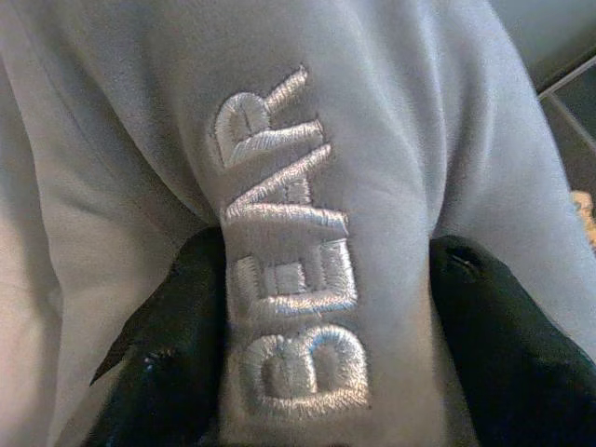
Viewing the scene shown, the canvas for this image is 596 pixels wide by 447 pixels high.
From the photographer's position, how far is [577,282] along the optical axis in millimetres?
102

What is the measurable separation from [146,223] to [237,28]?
0.059 metres

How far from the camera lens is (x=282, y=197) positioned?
7.1cm

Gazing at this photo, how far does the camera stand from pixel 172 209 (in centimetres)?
10.3

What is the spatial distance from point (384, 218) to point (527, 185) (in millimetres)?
57

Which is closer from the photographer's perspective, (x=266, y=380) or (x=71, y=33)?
(x=266, y=380)

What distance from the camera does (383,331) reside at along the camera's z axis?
69 millimetres

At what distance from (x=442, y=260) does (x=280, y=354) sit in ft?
0.140

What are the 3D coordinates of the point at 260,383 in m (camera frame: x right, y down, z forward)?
(-0.007, 0.027, 0.065)

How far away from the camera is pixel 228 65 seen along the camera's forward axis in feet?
0.249

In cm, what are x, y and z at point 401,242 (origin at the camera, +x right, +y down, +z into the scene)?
(2.0, 0.3, 7.4)

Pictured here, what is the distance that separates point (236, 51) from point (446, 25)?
0.186ft

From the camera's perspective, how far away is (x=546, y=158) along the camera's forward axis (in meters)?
0.104

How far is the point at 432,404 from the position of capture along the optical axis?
7.0 cm

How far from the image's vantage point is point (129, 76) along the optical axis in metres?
0.086

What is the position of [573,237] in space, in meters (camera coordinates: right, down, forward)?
(0.074, 0.003, 0.102)

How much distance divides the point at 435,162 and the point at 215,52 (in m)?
0.057

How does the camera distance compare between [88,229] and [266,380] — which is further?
[88,229]

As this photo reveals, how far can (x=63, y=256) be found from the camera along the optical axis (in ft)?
0.341

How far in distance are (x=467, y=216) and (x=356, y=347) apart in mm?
56

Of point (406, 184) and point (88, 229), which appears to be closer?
point (406, 184)
